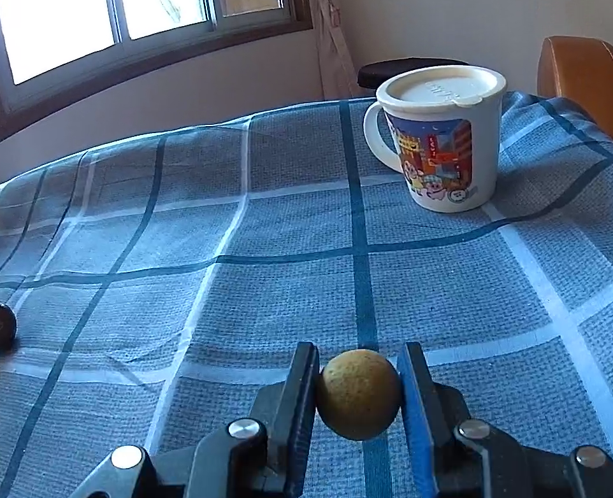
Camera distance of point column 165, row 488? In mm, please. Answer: around 67 millimeters
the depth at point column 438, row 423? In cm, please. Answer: around 7.8 centimeters
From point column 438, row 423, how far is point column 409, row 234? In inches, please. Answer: around 8.3 inches
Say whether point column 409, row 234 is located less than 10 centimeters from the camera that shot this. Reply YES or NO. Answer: NO
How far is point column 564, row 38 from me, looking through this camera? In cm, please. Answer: around 96.8 centimeters
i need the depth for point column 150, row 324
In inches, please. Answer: around 9.6 inches
